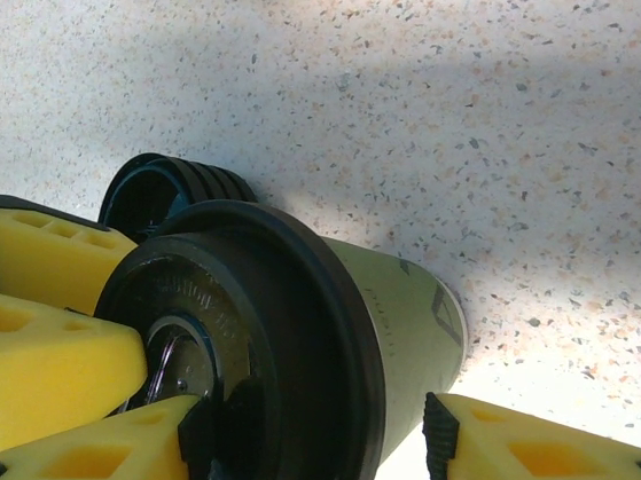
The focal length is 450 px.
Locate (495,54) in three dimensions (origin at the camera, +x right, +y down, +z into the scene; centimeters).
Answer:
(7.0, -7.4, 18.2)

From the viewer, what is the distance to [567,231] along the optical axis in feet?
0.543

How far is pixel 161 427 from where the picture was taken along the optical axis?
0.074 metres

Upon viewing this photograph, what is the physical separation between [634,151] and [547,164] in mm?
27

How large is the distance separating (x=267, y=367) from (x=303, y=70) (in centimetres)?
18.9

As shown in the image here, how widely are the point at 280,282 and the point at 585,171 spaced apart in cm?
13.1

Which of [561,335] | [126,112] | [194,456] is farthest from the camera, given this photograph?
[126,112]

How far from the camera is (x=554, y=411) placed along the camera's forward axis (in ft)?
0.541

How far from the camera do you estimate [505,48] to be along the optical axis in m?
0.180

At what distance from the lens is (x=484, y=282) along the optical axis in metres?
0.181

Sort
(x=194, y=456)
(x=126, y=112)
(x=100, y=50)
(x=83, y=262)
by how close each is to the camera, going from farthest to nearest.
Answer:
1. (x=100, y=50)
2. (x=126, y=112)
3. (x=83, y=262)
4. (x=194, y=456)

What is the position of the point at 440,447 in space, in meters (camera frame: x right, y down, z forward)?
(0.022, 0.038, 0.082)

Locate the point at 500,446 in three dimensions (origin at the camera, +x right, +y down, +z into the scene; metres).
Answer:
(0.027, 0.031, 0.067)

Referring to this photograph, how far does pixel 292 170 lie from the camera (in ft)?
0.772

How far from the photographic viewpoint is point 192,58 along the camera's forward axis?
28.2cm

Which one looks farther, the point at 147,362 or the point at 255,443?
the point at 147,362

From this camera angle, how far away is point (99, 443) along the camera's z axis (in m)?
0.069

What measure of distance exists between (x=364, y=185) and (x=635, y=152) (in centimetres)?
10.4

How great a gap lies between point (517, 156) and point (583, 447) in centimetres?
13.2

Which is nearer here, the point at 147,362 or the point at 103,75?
the point at 147,362

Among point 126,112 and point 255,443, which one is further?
point 126,112

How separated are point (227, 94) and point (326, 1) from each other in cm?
7.6

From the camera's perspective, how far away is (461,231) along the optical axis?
0.187 metres
